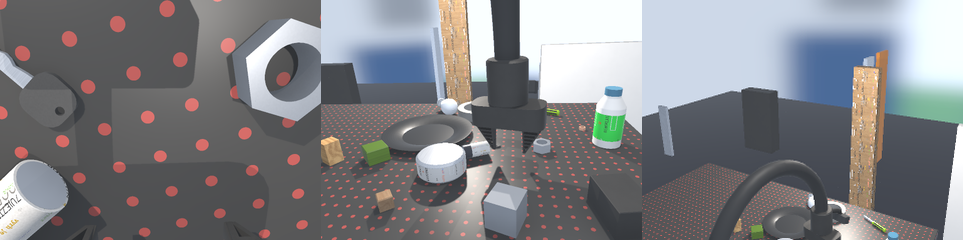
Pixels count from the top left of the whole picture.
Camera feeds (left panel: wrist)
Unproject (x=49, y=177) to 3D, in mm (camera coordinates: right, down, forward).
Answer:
(-48, 25, 113)

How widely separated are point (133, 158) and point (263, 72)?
0.217 ft

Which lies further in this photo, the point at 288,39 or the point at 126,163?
the point at 126,163

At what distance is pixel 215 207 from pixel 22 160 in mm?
95

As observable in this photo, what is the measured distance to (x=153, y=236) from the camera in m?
0.13

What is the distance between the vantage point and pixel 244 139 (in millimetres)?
117

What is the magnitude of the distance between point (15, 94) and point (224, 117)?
89mm

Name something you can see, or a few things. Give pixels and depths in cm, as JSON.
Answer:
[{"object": "nut", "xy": [259, 57], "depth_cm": 8.9}, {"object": "key", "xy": [41, 93], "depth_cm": 10.5}, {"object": "battery", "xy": [30, 199], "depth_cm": 9.7}]

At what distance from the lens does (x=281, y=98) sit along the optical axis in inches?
3.86

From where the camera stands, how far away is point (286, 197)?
12.8 cm

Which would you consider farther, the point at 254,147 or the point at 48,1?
the point at 254,147

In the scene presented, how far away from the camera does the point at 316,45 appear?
88mm

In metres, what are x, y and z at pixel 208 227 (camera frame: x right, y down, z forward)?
(0.024, 0.056, 0.133)

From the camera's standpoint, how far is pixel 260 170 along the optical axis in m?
0.12

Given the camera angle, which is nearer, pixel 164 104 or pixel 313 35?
pixel 313 35

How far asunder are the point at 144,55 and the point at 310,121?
7.9cm

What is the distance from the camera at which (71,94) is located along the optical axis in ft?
0.34

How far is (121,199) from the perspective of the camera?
126 millimetres
